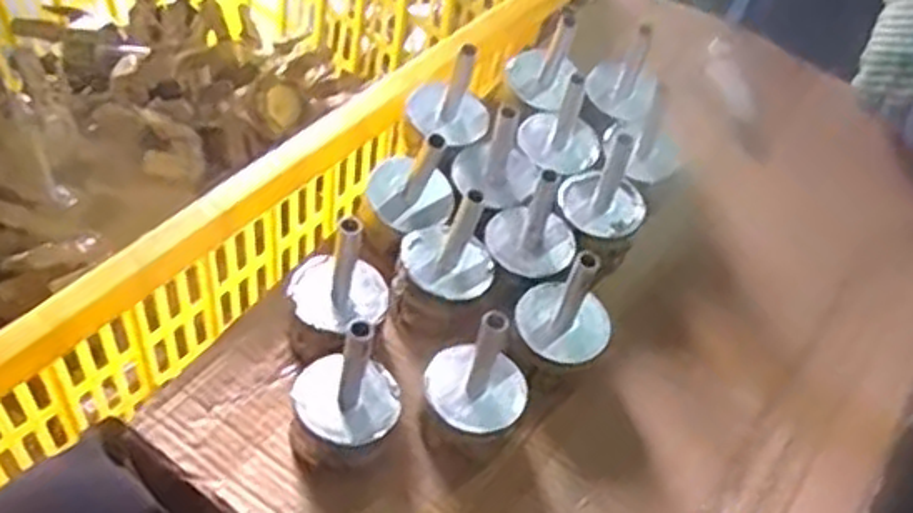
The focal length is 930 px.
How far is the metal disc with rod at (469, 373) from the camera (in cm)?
53.7
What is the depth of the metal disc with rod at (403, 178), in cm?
62.5
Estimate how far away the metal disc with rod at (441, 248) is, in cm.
59.6
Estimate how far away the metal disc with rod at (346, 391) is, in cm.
52.9
